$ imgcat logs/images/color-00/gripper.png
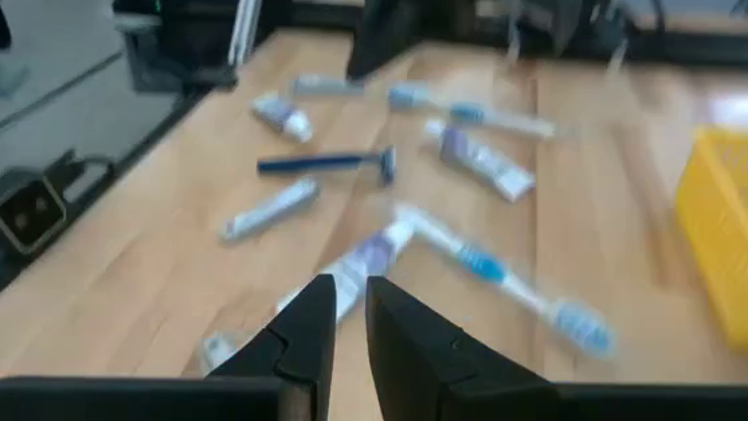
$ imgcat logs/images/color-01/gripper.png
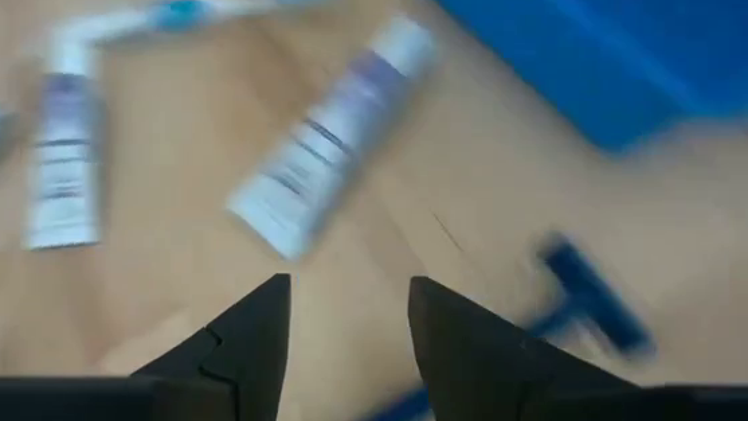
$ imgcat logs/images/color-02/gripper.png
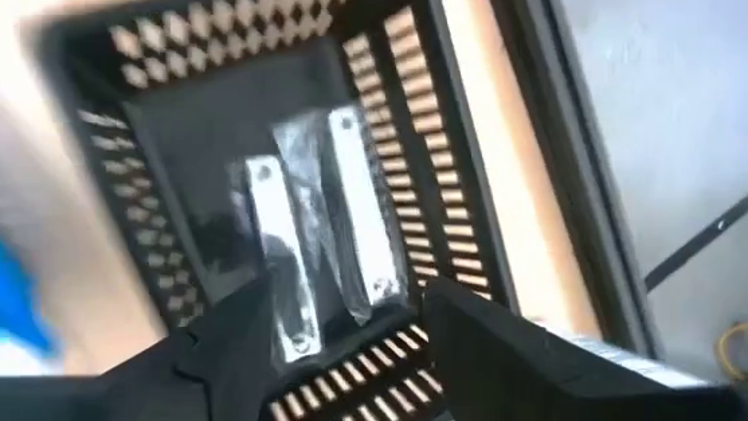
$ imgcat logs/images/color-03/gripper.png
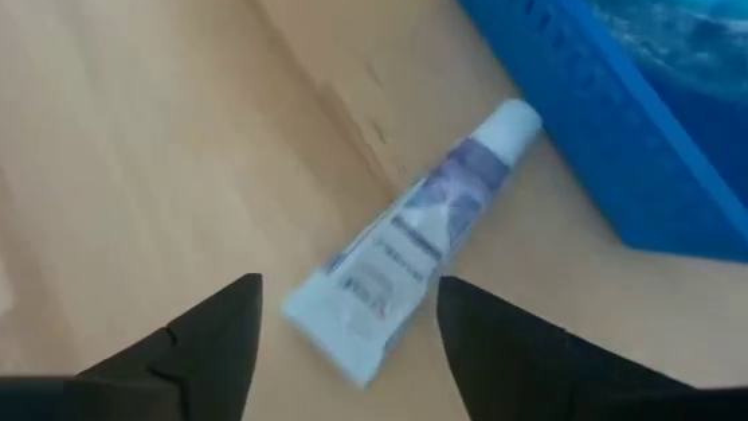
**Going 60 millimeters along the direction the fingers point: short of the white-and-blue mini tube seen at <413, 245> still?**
No.

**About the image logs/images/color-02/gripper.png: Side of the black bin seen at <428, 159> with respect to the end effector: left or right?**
right

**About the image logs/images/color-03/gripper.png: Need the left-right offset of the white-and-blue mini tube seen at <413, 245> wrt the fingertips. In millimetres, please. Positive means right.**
19

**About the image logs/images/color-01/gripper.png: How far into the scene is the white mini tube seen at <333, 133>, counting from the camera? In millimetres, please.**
164

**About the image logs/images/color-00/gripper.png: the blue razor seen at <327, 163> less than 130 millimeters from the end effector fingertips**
No.

